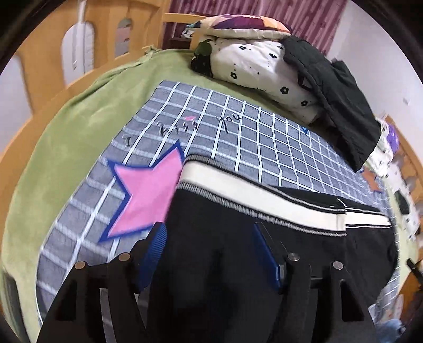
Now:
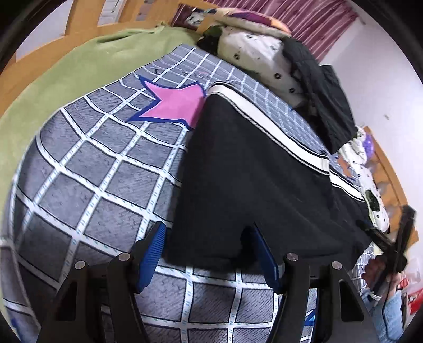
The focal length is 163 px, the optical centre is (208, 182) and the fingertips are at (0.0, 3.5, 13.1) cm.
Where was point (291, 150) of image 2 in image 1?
[294, 221]
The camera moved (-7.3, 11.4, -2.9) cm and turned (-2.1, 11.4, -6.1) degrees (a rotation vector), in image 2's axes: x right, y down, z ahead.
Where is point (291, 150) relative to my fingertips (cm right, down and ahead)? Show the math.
In image 1: (294, 221)
Lens distortion: too large to triangulate
Depth ≈ 24.8 cm
Right of the camera ≈ 14.0 cm
Down from the camera ≈ -5.6 cm
From the fingertips = (right, down, depth) − fingertips = (14.0, -5.6, 24.8) − (0.0, 3.5, 13.1) = (14.0, -9.1, 11.7) cm
Is that point where the fingertips would close? no
